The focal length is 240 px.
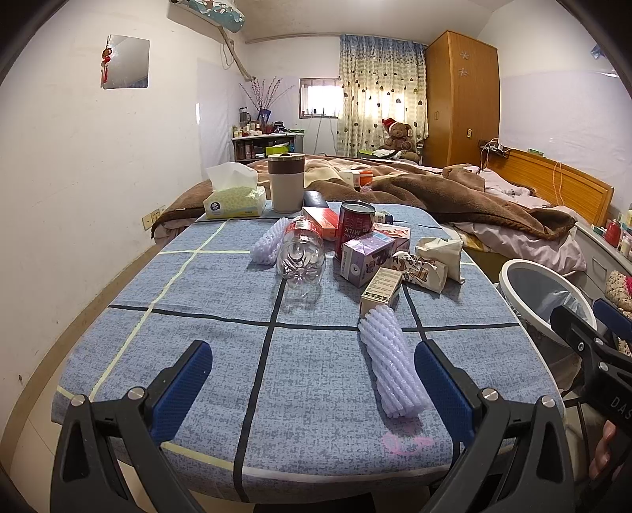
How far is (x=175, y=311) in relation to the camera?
26.2 centimetres

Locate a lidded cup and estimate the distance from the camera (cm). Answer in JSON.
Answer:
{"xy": [286, 182], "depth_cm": 51.6}

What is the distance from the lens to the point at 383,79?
2.037 m

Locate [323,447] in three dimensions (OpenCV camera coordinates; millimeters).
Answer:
(8, 124, 140)

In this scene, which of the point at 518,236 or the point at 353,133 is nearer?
the point at 518,236

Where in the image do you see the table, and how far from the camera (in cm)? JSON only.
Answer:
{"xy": [221, 355], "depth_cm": 21.3}

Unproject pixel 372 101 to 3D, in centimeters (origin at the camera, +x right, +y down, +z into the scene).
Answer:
(67.9, -194.4, 221.1)

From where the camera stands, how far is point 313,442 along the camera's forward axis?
144mm

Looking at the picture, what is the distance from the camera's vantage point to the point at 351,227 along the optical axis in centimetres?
32.6

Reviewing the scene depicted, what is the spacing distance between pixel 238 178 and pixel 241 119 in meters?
2.476

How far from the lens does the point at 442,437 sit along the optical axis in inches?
5.34

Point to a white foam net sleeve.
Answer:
(391, 363)

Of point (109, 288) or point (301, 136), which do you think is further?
point (301, 136)

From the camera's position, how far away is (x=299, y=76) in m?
2.167

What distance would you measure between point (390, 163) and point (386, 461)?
2.020m

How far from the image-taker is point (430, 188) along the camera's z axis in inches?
31.11

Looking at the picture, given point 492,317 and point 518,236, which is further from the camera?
point 518,236

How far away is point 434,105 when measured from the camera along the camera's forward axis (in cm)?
188.4

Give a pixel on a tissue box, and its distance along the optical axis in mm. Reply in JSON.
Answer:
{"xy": [235, 199], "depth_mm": 512}

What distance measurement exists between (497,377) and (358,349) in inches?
6.03

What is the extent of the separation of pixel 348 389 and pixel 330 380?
0.018 metres
